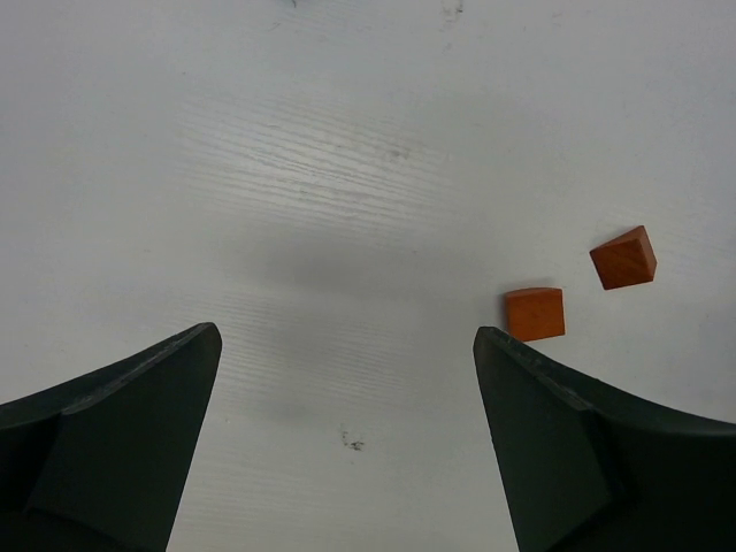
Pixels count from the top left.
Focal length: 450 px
1. Would you mind estimating how wide the orange-red block seen at (535, 313) is (cm)?
3.8
2. Report the depth value at the orange-red block seen at (535, 313). In cm, please.
27.3
3. what depth is the darker reddish-brown block seen at (623, 257) at
In cm, please.
28.0
